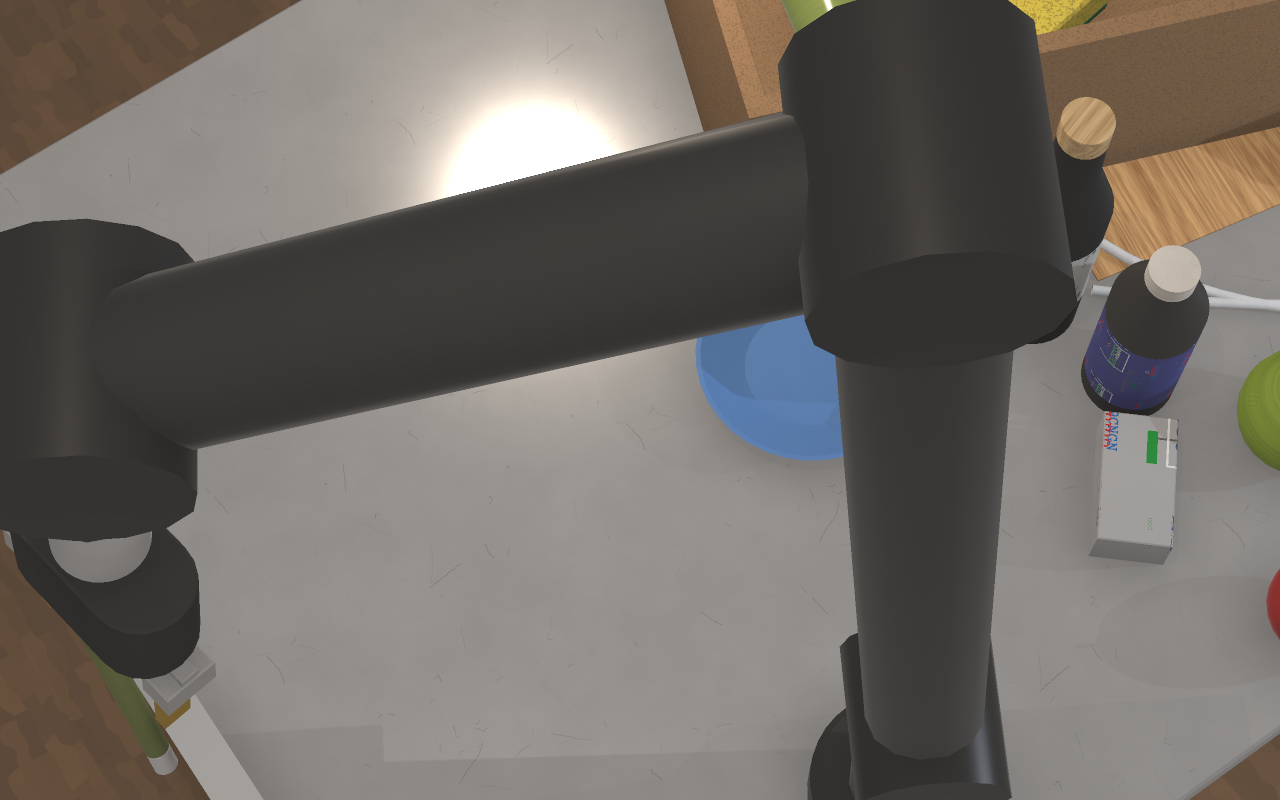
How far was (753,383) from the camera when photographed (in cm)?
156.4

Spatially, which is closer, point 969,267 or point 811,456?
point 969,267

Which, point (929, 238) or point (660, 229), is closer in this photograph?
point (929, 238)

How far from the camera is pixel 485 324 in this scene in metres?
0.789

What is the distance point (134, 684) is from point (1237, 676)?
2.227ft

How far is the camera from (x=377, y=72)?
165.7 centimetres

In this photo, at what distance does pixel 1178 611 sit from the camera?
151.0cm

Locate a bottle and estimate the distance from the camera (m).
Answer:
(1146, 333), 1.457 m

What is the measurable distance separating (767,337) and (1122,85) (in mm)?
267

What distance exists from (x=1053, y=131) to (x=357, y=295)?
33.31 inches

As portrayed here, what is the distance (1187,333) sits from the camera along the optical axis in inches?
57.42

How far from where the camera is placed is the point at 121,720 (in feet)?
8.015

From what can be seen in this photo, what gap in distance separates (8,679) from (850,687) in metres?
1.359

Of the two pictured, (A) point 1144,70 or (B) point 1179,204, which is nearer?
(A) point 1144,70

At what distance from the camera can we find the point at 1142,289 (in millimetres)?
1448

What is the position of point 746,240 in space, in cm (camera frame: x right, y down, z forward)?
(3.2, -4.8, 75.1)

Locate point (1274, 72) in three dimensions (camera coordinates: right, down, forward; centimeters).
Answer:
(39.5, -20.4, 156.4)

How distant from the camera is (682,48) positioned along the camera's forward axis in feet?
5.396
